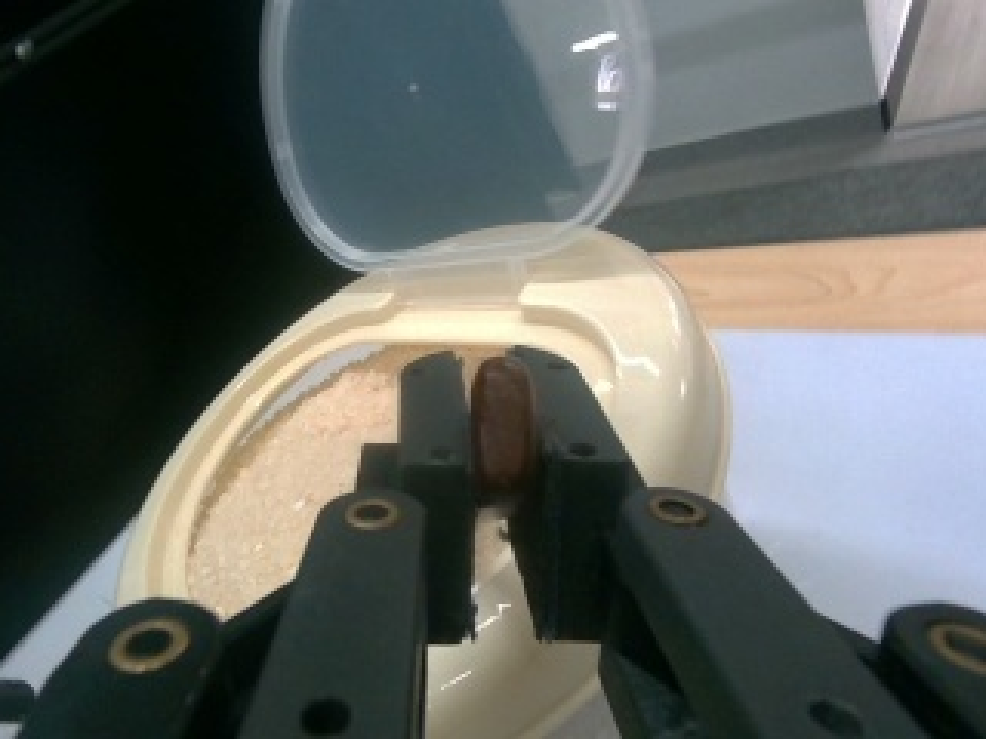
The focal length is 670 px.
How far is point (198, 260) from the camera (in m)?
1.195
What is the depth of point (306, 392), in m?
0.268
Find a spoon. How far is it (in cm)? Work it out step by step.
Location: (503, 420)
Opposite edges: (500, 358), (509, 511)
Span in the image = √((509 - 500)² + (511 - 358)²) = 153 px
True span ≈ 2.1 cm
Depth = focal length × true span / span in the image = 670 × 2.1 / 153 = 9.2 cm
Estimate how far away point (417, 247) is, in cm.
25.3
